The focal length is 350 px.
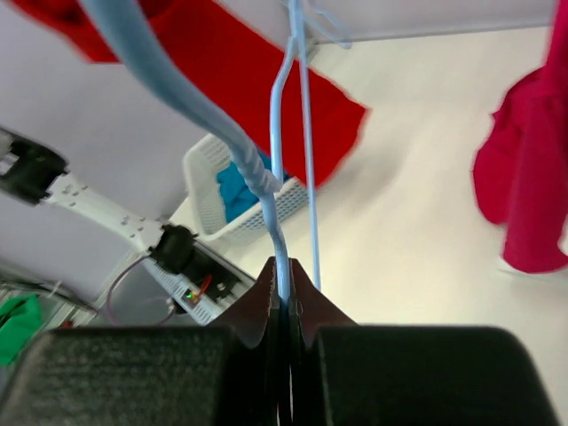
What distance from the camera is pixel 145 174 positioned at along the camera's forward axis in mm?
912

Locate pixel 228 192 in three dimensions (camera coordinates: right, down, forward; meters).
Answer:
(-0.140, -0.059, 0.827)

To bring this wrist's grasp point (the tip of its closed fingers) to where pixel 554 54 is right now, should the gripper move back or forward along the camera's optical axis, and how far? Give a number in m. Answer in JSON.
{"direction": "forward", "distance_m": 0.072}

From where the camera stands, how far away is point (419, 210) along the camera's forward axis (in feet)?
1.908

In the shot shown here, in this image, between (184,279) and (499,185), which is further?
(184,279)

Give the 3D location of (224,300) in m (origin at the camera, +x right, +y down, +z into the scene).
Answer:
(-0.126, 0.165, 0.686)

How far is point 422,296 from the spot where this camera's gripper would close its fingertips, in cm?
41.6

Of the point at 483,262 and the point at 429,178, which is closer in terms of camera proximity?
the point at 483,262

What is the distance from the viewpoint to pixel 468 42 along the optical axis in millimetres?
749

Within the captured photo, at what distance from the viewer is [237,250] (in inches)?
29.50

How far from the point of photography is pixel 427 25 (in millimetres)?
840

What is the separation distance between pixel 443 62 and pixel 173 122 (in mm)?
667

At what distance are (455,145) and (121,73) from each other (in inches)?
28.87

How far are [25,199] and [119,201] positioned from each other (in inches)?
13.32

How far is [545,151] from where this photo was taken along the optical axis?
24.9 cm

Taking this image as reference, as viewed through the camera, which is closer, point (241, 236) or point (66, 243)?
point (241, 236)

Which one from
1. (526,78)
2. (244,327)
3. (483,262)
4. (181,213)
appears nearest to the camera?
(244,327)

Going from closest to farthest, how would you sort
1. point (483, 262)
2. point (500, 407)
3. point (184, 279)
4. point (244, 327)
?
point (500, 407) → point (244, 327) → point (483, 262) → point (184, 279)

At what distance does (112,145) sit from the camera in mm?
832

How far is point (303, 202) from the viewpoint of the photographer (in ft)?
2.307

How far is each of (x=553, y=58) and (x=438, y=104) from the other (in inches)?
19.90

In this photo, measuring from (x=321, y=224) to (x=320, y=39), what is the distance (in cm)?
70.4

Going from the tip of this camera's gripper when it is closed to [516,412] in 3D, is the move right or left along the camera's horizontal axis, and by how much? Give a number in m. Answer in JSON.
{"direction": "right", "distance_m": 0.021}

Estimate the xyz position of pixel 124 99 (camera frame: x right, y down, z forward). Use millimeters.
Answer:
(-385, -276, 814)

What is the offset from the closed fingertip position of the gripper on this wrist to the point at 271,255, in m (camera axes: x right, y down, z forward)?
(-0.031, 0.057, 0.546)

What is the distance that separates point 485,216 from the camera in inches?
19.95

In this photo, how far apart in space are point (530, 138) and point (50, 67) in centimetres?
83.7
